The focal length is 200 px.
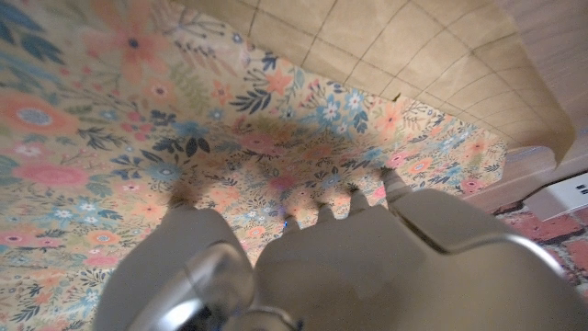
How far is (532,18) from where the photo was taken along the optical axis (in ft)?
0.29

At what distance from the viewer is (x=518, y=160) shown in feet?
0.71

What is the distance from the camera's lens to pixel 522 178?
0.26m
